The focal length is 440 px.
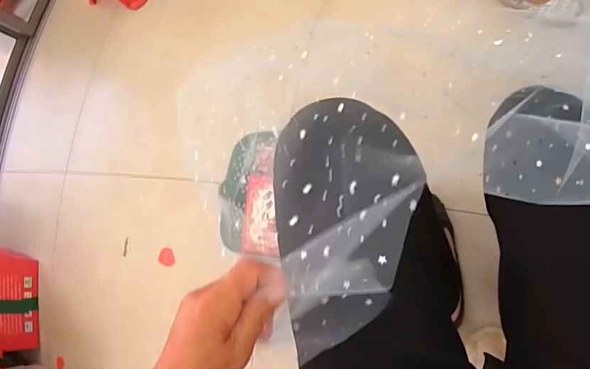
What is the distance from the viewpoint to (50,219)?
1.227 meters

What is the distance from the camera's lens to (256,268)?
1.030 feet

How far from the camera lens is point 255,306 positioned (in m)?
0.316

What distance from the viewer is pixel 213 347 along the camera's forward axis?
0.288 metres

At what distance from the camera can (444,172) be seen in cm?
76.3

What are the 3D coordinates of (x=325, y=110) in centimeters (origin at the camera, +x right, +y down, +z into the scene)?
(2.6, -7.0, 40.9)

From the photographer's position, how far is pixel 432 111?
793mm

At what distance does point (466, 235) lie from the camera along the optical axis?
29.14 inches

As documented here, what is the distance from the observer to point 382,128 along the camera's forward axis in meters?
0.385

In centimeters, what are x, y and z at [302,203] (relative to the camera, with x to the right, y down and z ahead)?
(0.7, 1.7, 39.2)

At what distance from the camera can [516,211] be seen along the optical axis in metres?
0.407

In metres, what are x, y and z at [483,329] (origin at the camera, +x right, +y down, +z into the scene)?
(0.342, 0.263, 0.713)
